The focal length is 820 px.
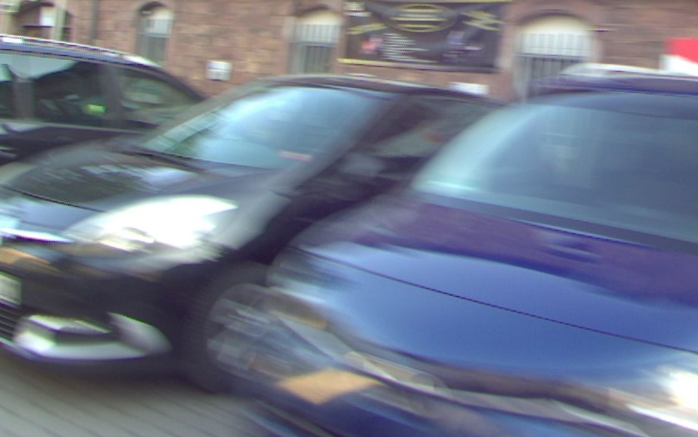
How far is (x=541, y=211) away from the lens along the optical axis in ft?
9.33

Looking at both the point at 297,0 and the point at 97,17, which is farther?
the point at 97,17

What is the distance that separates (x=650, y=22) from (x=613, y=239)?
24.2 ft

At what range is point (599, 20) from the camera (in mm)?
9559

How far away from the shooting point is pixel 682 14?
8.81m

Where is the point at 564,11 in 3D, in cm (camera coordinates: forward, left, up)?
(990, -269, 250)

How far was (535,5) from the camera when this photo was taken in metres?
10.2

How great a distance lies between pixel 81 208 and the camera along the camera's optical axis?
4.11 meters

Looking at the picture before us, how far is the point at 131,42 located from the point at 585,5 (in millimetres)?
9942

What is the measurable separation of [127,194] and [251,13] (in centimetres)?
1064

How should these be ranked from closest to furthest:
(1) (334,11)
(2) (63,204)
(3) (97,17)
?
(2) (63,204) → (1) (334,11) → (3) (97,17)

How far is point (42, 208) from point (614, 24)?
7.32 meters

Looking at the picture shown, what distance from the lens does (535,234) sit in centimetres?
265

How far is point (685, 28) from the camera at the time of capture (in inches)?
346

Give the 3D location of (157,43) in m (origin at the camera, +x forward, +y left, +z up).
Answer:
(16.70, 3.62, 3.29)

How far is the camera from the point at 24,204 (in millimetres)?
4310

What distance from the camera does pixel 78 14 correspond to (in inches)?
712

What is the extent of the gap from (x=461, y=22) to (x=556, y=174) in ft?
23.6

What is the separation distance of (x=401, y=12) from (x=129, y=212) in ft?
28.1

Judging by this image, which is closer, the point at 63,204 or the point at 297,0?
the point at 63,204

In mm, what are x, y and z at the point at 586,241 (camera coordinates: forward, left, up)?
(2555, -757, -74)

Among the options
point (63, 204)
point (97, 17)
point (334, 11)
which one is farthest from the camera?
point (97, 17)
